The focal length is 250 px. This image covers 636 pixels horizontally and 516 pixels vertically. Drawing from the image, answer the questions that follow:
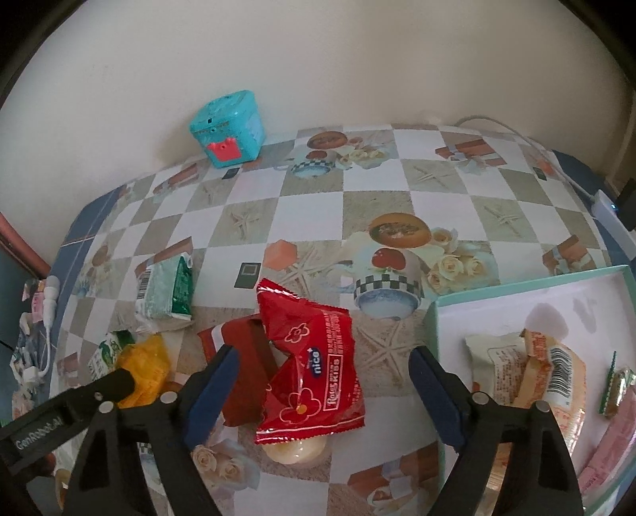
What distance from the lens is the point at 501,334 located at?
0.462 feet

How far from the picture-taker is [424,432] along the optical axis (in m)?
0.125

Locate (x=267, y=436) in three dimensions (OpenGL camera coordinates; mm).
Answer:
(-24, -69, -90)

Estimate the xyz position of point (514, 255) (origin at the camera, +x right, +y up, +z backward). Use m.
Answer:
(0.173, 0.022, -0.170)

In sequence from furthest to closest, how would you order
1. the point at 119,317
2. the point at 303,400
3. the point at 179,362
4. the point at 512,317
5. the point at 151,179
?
1. the point at 151,179
2. the point at 119,317
3. the point at 179,362
4. the point at 512,317
5. the point at 303,400

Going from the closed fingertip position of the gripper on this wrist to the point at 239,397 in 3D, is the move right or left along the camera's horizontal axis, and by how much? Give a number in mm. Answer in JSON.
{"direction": "left", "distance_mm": 51}

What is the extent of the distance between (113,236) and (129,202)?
0.081m

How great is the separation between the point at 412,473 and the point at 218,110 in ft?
1.299

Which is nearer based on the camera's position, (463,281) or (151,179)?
(463,281)

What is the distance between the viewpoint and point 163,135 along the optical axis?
306mm

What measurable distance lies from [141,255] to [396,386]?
0.311 meters

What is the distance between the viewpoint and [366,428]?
0.133m

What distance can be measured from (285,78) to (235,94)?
7.1 centimetres

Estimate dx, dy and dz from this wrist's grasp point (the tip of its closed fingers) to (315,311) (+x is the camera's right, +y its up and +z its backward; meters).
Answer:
(-0.005, 0.021, 0.008)

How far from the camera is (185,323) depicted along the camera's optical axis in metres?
0.178

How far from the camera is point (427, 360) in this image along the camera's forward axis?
88 mm

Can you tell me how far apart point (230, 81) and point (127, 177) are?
325mm

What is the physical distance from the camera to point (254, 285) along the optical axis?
7.76 inches

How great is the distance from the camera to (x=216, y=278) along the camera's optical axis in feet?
0.679

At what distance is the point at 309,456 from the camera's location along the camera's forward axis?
0.113 metres

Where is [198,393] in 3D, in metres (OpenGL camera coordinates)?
(-0.042, -0.039, -0.069)

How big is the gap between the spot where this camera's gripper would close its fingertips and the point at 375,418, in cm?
6.2

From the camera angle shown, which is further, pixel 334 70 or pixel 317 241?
pixel 334 70

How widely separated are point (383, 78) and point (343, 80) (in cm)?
5.5

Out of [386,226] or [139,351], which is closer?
[139,351]

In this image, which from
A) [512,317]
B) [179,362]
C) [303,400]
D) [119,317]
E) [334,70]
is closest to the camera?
[303,400]

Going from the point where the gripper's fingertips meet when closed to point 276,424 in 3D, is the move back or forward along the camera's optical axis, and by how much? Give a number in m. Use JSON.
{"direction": "back", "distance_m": 0.037}
